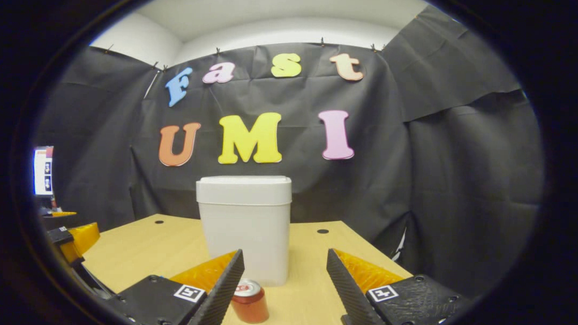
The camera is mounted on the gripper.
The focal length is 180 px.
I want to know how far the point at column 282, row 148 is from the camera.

87.8 centimeters

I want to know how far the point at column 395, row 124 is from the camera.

79.9 centimeters

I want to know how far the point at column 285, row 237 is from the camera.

31.9 centimeters

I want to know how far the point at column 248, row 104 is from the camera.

91.7 centimeters

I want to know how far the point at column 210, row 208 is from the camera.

30.7 centimeters

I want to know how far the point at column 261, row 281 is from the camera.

31.1 centimeters

